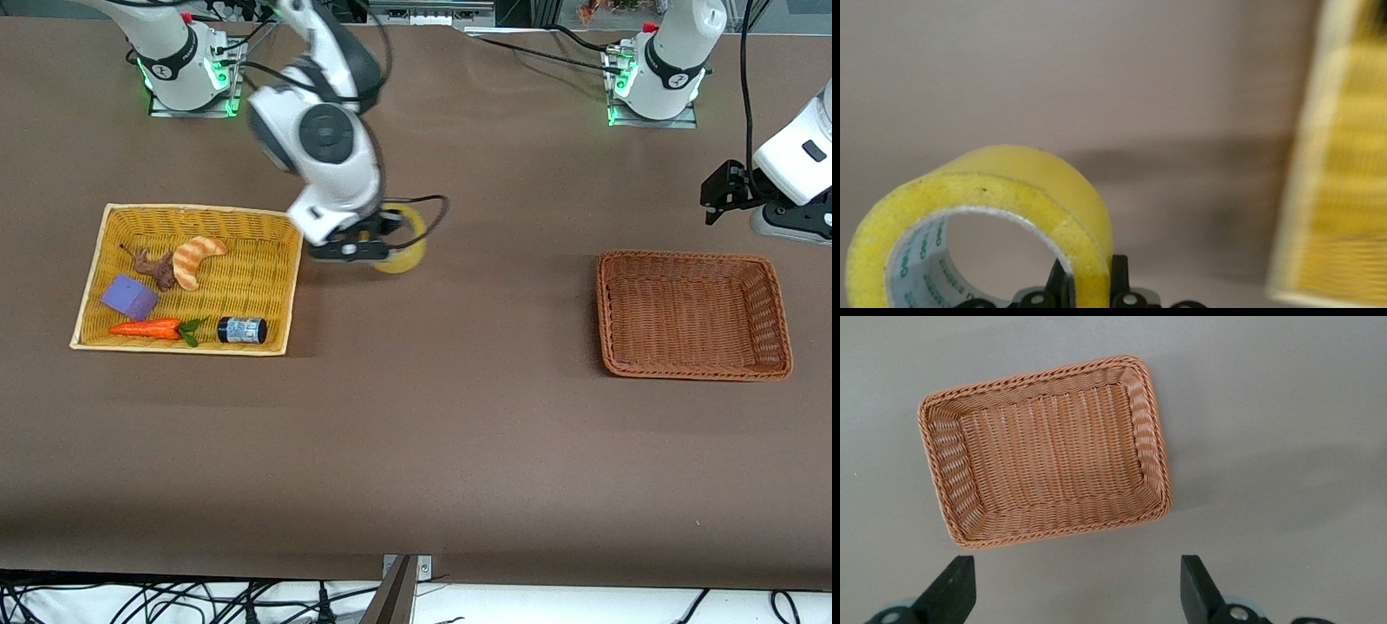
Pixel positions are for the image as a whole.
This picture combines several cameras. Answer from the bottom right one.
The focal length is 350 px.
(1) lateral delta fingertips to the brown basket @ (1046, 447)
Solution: 7.9 cm to the left.
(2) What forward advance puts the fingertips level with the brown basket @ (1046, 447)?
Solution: Roughly 40.5 cm ahead of the tips.
